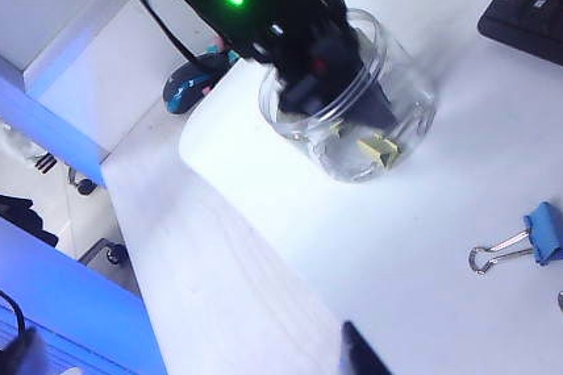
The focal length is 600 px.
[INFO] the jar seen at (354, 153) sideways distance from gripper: Right: 2.7 in
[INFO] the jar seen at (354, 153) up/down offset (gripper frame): Down: 5.7 in
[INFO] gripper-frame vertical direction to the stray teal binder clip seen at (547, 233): Down
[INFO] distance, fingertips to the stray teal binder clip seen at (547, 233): 9.2 in
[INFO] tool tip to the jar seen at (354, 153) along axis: 9.6 in
